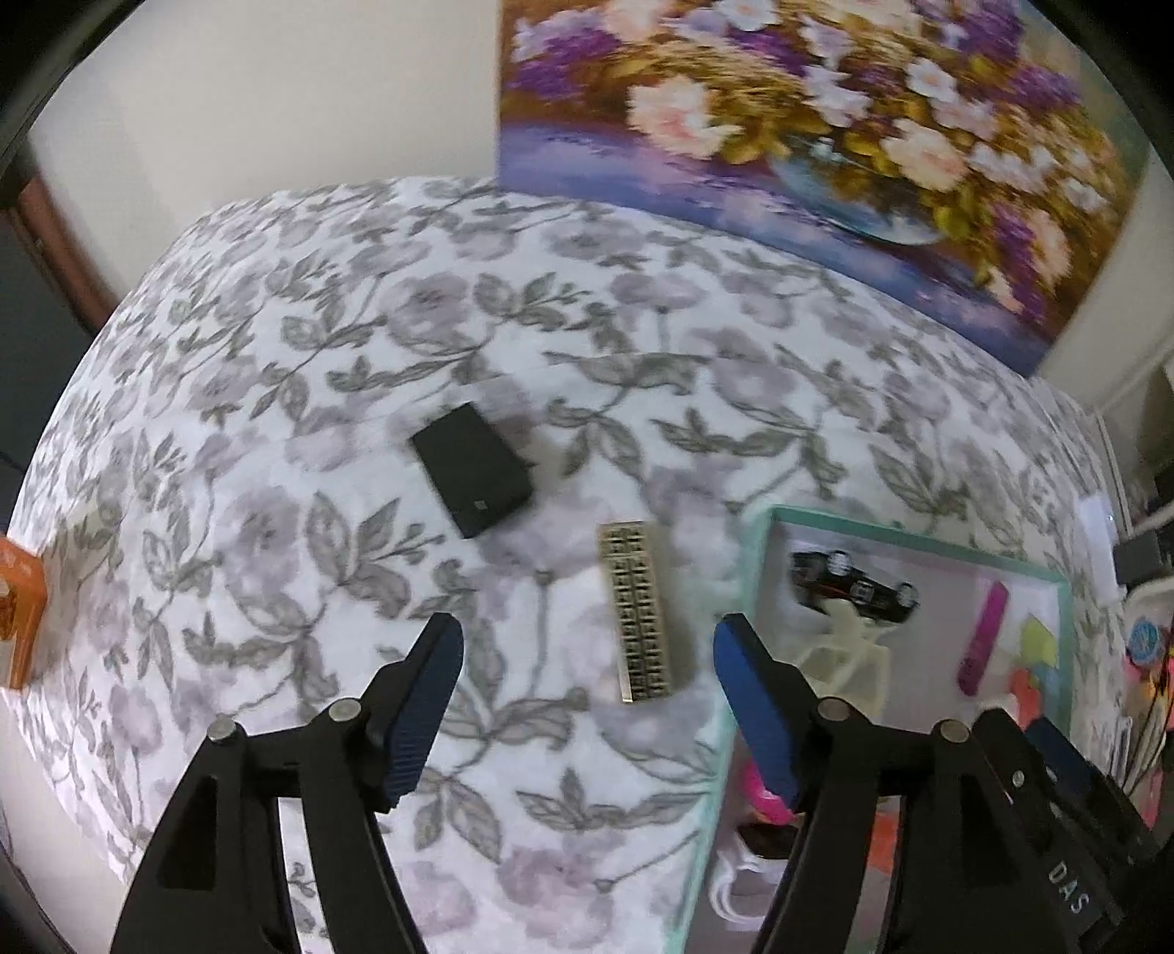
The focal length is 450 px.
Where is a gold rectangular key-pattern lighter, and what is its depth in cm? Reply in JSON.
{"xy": [644, 610], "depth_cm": 19.2}
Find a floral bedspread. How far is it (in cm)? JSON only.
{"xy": [293, 456], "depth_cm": 22.1}
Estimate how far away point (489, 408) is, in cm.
23.2
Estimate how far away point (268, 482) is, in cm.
21.7
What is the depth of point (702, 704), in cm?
18.8
